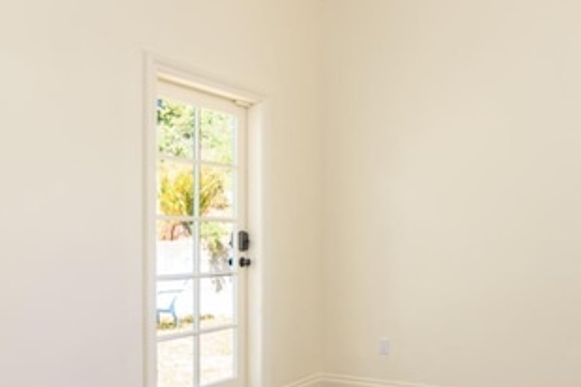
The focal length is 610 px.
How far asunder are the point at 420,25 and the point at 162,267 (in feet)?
8.16

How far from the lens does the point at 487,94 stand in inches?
161

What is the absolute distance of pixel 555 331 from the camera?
3.70 metres

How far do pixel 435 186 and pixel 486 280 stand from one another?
2.53 ft

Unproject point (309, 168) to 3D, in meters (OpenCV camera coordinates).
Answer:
(0.17, -0.19, 4.73)

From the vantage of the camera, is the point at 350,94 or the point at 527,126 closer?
the point at 527,126

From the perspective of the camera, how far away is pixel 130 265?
3.37m

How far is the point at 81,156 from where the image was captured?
319 centimetres

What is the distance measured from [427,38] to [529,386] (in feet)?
8.42

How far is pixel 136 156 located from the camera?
3443 millimetres

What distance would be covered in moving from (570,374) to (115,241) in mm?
2862

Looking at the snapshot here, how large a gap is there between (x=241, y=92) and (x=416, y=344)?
215 cm

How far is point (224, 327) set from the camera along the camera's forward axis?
4070mm

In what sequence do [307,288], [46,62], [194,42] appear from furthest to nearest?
1. [307,288]
2. [194,42]
3. [46,62]

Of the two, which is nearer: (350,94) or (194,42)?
(194,42)

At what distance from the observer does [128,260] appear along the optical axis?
3.37m

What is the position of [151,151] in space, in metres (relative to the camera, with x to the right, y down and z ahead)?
(-0.73, -0.22, 3.51)

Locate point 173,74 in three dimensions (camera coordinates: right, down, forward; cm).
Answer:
(-63, -67, 369)

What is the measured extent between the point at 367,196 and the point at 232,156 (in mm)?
1070

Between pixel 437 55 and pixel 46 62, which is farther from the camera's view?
pixel 437 55

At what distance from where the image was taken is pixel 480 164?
4084mm

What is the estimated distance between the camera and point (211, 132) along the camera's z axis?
13.4ft

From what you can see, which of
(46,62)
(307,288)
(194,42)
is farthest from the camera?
(307,288)
